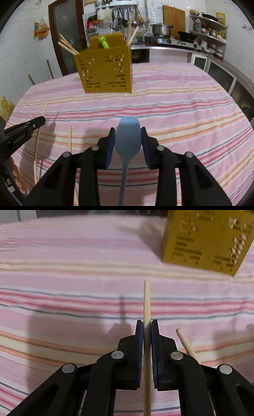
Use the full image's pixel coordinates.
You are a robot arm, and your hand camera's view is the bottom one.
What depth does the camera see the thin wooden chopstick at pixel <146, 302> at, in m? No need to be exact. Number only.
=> 0.14
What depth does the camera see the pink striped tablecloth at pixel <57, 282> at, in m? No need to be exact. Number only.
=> 0.21
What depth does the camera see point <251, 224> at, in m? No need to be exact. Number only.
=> 0.16
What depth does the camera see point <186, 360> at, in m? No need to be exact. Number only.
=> 0.07
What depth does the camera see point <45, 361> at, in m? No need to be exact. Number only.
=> 0.15
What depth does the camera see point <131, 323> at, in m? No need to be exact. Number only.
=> 0.19
